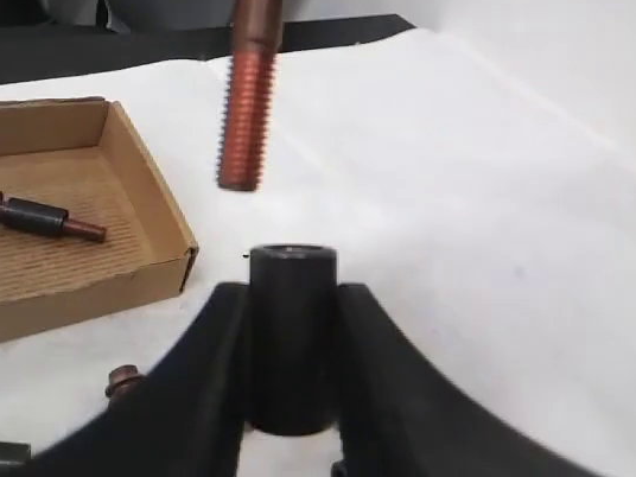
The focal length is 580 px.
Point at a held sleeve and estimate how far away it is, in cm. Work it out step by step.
Pixel: (293, 360)
Endpoints: (293, 245), (293, 436)
Span in the image = 436 - 245 = 191 px
True span ≈ 3.5 cm
Depth = focal length * true span / span in the image = 580 * 3.5 / 191 = 10.6 cm
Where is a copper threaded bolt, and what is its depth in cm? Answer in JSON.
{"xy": [249, 64], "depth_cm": 10.7}
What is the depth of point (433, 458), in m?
0.062
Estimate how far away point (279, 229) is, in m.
0.424
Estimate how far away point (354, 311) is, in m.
0.101
